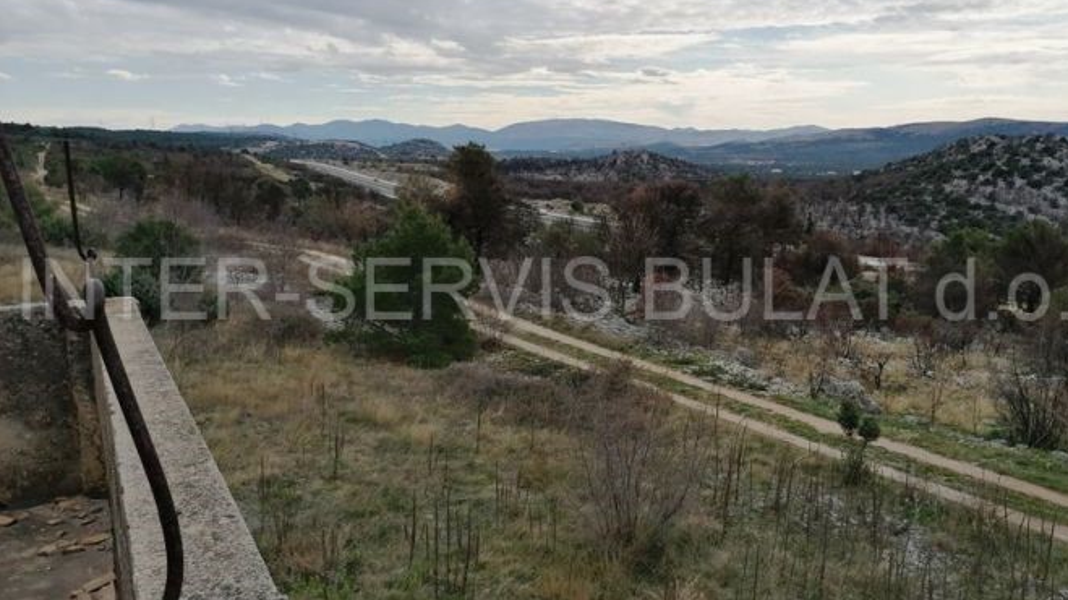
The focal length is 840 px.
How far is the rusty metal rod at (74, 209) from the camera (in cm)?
251.8
